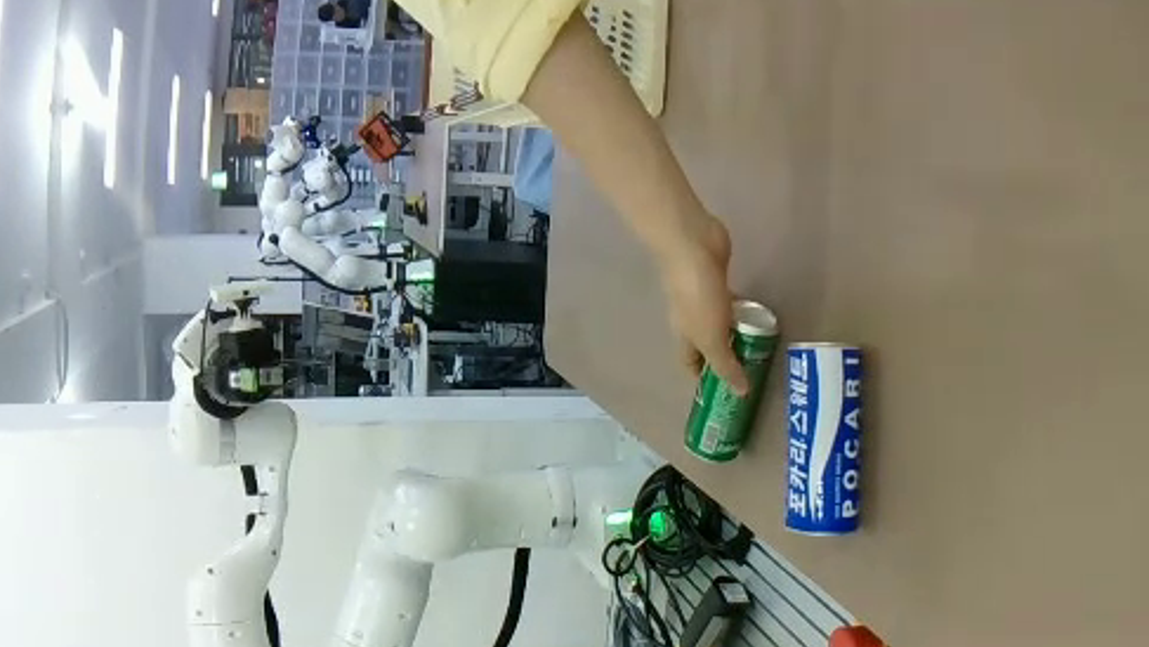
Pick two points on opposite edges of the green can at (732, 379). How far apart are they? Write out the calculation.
True span ≈ 14.1 cm
Endpoints: (706, 460), (758, 303)
Span in pixels = √((758 − 706)² + (460 − 303)²) = 165 px
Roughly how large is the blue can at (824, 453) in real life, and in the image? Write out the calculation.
True span ≈ 13.0 cm
Endpoints: (823, 535), (826, 346)
Span in pixels = √((826 − 823)² + (535 − 346)²) = 189 px
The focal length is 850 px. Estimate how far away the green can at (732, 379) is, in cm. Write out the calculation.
Depth = focal length × true span ÷ span in pixels = 850 × 14.1 ÷ 165 = 72.6 cm
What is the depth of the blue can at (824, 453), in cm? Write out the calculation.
Depth = focal length × true span ÷ span in pixels = 850 × 13.0 ÷ 189 = 58.5 cm
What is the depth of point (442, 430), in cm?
203.1
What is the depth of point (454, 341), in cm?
354.2
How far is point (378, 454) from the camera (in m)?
1.987
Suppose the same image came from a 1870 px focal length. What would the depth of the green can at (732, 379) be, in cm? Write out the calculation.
Depth = focal length × true span ÷ span in pixels = 1870 × 14.1 ÷ 165 = 159.8 cm
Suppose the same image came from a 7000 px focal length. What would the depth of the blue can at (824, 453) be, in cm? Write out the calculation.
Depth = focal length × true span ÷ span in pixels = 7000 × 13.0 ÷ 189 = 481.5 cm
